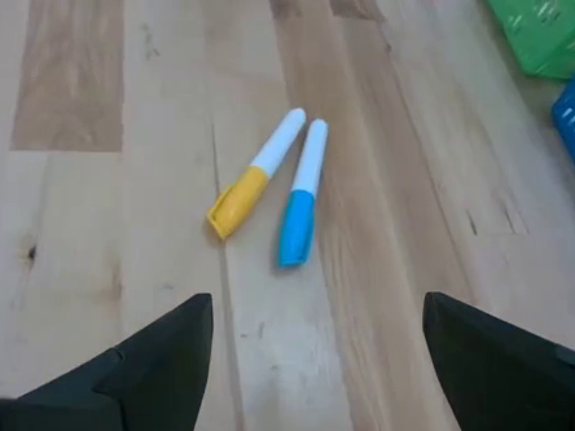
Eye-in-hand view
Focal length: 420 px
Input: Would the gripper still be short of the blue-capped marker after advancing 10 cm in the direction it points? Answer in JSON.
Output: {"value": false}
Input: What's the horizontal offset of the blue-capped marker from the tool tip in this view? (in cm) Answer in JSON. Count right as positive.
Output: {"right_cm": -0.2}
